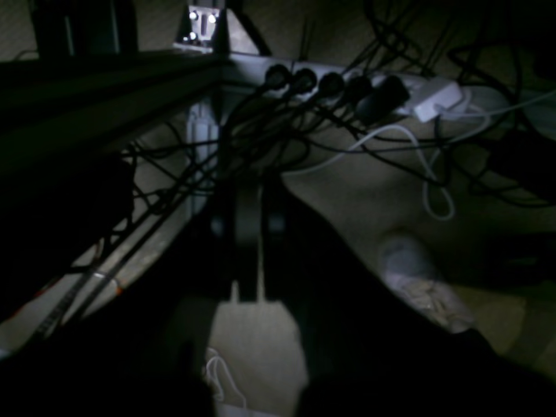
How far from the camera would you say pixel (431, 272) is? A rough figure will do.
26 inches
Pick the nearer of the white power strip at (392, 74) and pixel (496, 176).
the white power strip at (392, 74)
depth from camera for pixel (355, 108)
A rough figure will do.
18 inches
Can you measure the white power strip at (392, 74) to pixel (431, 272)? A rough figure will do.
16 inches
